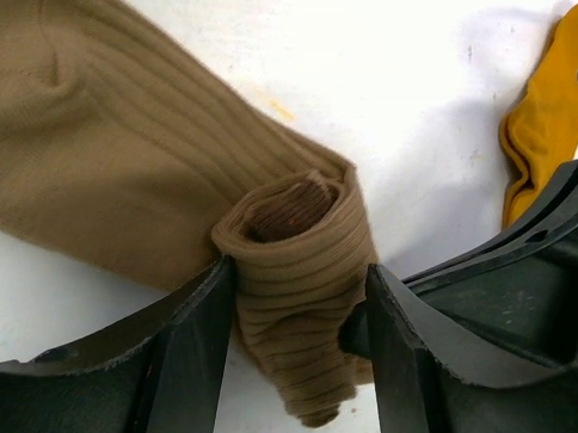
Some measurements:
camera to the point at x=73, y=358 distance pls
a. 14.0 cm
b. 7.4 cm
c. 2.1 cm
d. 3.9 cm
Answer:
b
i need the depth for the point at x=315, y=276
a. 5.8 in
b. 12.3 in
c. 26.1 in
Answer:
a
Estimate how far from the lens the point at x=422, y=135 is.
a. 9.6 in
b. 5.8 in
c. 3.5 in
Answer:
a
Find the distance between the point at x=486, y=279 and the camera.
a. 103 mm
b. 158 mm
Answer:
b
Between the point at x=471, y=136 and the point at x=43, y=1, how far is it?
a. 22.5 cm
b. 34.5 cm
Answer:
a
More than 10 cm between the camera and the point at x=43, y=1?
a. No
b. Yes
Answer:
b
